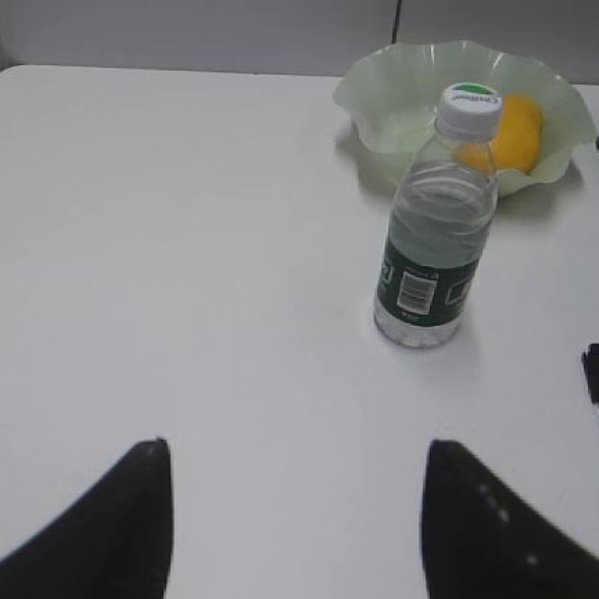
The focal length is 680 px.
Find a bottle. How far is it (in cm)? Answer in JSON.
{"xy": [444, 200], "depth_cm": 37.6}
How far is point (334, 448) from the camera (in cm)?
40.4
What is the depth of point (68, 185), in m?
0.564
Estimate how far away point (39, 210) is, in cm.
54.1
